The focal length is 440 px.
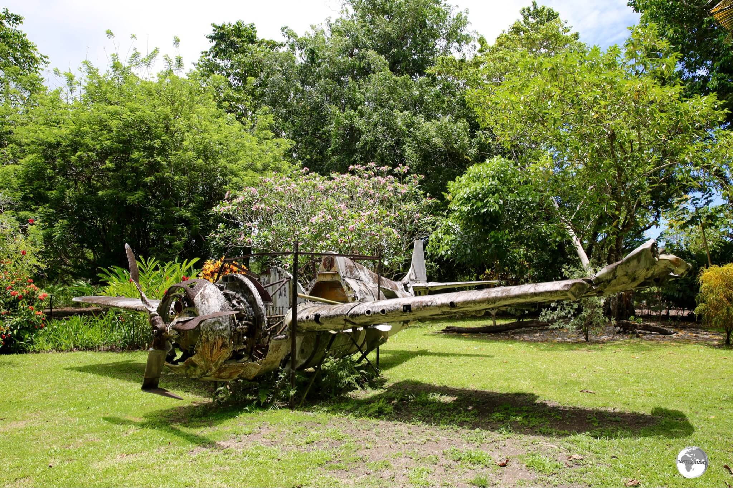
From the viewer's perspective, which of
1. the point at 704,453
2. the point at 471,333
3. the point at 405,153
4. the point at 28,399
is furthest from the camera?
the point at 405,153

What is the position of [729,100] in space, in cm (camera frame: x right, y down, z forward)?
(1195, -471, 1456)

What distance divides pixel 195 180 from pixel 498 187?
10688mm

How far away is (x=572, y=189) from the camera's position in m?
13.8

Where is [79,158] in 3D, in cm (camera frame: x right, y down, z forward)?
(-960, -285, 1479)

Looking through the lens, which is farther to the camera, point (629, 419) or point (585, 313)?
point (585, 313)

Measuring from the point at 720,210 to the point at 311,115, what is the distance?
18.0 metres

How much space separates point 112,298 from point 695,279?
57.9 ft

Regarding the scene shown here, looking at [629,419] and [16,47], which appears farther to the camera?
[16,47]

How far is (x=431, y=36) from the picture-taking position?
2459 centimetres

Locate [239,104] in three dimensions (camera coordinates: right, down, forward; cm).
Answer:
(-725, -801, 2534)

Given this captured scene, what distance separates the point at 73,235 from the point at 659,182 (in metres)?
19.5

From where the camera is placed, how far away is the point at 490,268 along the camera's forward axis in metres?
19.2

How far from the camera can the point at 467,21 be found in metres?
24.4

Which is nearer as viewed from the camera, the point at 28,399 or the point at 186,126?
the point at 28,399

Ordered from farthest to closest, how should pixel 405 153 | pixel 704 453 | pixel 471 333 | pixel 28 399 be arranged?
pixel 405 153 > pixel 471 333 > pixel 28 399 > pixel 704 453

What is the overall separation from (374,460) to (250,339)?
2473mm

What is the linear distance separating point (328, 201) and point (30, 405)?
8.16 meters

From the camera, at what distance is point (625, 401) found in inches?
248

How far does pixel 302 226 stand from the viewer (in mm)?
13477

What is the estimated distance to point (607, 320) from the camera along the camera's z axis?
12820 millimetres

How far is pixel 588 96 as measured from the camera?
11.5 metres

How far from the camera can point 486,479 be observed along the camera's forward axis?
3914mm
